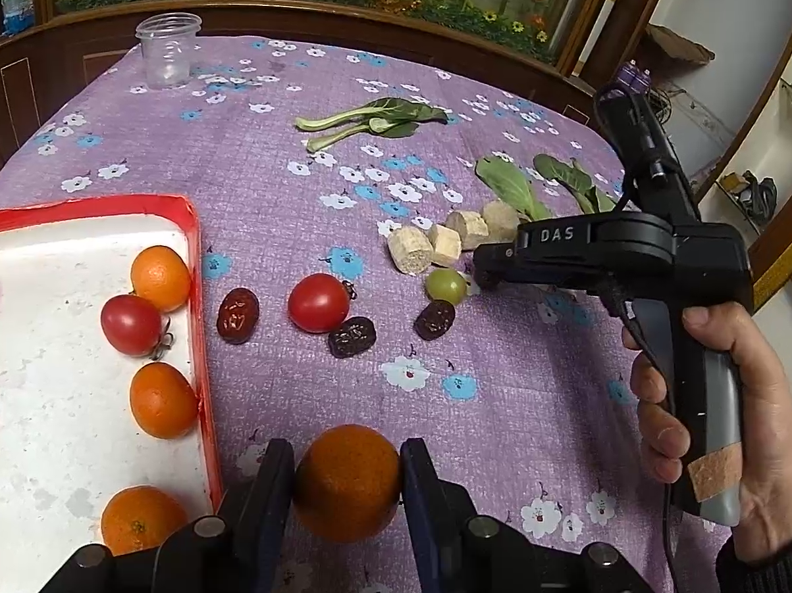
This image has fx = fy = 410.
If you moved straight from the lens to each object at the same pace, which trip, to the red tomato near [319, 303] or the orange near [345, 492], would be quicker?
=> the orange
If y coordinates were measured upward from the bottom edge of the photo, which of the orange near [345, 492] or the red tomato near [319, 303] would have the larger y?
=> the red tomato
